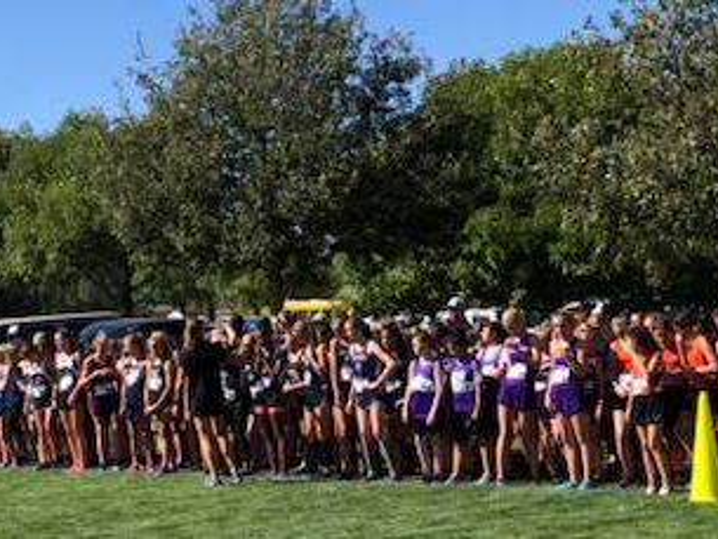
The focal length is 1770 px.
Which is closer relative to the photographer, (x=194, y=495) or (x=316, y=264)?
(x=194, y=495)

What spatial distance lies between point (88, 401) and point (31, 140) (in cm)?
4543

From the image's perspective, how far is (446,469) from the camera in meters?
14.0

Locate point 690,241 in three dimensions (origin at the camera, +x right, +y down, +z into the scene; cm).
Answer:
(416, -36, 2278)

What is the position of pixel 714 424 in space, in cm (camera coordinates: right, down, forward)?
(251, 110, 1287)

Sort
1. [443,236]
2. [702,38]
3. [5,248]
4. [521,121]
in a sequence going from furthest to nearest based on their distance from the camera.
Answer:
[5,248] → [521,121] → [443,236] → [702,38]

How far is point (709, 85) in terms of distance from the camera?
22191 mm

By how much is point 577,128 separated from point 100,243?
3030 cm

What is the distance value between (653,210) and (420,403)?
373 inches

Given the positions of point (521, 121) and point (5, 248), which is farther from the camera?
point (5, 248)

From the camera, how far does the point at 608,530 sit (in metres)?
10.5

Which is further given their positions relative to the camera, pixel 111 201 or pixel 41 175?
pixel 41 175

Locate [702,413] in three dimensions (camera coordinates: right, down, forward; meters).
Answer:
(2.15, 0.90, 11.39)

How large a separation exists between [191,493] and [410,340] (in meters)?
2.24

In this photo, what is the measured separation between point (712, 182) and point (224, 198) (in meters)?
7.17

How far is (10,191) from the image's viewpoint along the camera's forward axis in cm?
5761

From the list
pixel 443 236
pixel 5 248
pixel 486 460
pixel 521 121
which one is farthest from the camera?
pixel 5 248

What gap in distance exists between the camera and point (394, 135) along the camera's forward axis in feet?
84.8

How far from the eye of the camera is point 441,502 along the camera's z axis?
12.4 m

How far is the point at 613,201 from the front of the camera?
22975 millimetres

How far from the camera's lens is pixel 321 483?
14084 mm

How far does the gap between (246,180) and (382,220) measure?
2251mm

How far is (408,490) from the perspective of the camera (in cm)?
1329
